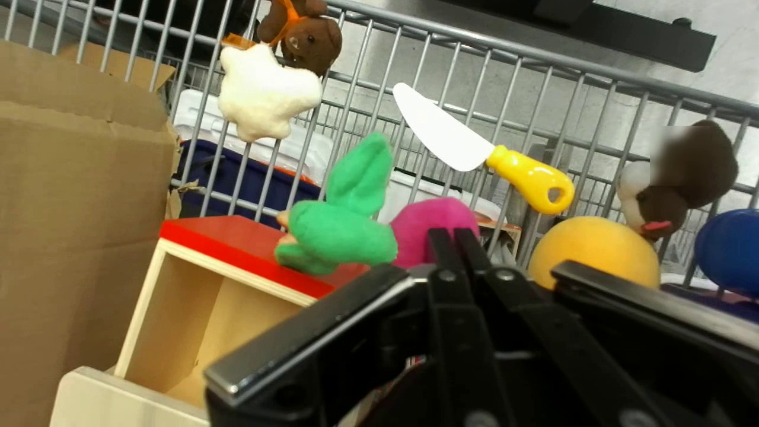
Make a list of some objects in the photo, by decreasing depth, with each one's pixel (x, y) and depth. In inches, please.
1. white plush toy: [258, 95], 10.8 in
2. brown plush toy: [307, 39], 10.5 in
3. toy knife: [546, 188], 10.4 in
4. white plush toy: [635, 177], 9.8 in
5. cardboard box: [86, 154], 9.6 in
6. brown plush toy: [663, 211], 9.4 in
7. blue ball: [726, 249], 9.2 in
8. orange ball: [611, 247], 9.1 in
9. brown plush toy: [702, 165], 9.1 in

